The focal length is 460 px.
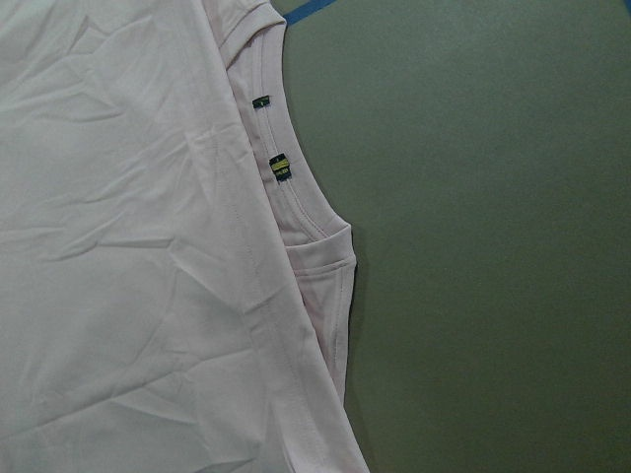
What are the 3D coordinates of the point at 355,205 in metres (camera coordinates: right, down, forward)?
(0.024, -0.019, 0.288)

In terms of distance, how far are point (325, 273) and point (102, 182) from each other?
20.1 cm

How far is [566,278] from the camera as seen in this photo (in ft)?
0.79

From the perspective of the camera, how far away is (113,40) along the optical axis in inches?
14.76

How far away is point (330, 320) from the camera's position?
0.28 metres

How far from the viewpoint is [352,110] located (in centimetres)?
29.6

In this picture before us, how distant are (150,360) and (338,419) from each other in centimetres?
14.4

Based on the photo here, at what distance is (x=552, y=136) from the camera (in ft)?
0.83

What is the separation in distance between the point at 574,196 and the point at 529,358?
0.09m

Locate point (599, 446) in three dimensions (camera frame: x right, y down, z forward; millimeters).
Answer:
(143, 107, 228)

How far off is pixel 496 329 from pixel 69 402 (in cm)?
31.3

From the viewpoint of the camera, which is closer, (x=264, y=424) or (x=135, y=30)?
(x=264, y=424)

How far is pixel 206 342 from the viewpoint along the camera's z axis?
313 mm

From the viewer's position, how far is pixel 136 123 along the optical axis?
1.166 ft

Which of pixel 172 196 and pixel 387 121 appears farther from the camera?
pixel 172 196

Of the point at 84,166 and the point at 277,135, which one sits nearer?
the point at 277,135

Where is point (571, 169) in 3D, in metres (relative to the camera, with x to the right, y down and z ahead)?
(0.138, -0.035, 0.248)

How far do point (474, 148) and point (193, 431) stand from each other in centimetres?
25.7

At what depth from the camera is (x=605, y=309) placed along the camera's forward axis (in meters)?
0.23

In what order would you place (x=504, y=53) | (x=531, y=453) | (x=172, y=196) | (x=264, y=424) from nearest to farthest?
(x=531, y=453) < (x=504, y=53) < (x=264, y=424) < (x=172, y=196)

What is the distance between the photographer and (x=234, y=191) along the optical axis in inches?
12.39

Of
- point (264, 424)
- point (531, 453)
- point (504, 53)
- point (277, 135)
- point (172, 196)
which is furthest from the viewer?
point (172, 196)

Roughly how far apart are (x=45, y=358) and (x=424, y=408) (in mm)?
294
